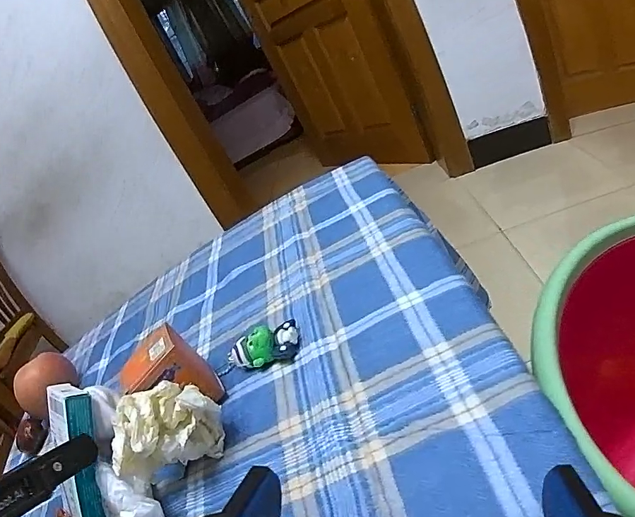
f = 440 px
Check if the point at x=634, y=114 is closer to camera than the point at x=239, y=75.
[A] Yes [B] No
[A]
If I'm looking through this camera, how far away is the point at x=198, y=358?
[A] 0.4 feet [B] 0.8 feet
[B]
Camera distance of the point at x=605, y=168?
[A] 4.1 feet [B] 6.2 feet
[A]
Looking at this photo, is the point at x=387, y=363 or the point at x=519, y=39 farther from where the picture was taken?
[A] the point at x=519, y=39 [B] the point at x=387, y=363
[A]
